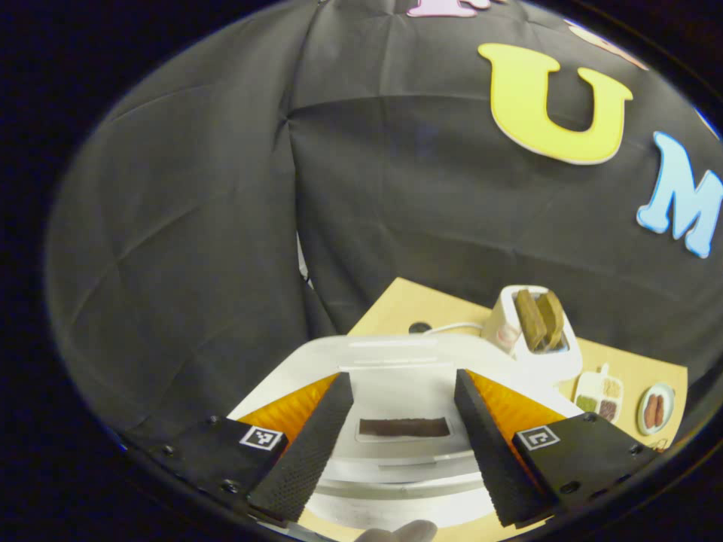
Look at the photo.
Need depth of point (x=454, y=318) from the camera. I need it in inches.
~22.5 inches

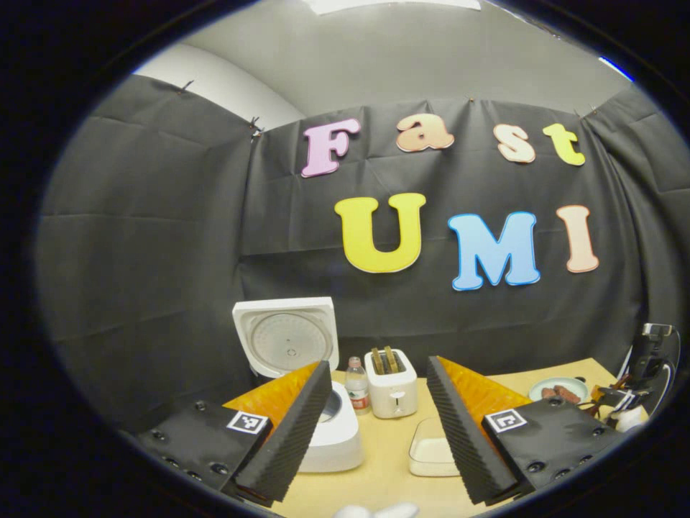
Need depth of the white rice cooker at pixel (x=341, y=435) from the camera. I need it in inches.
~11.8 inches

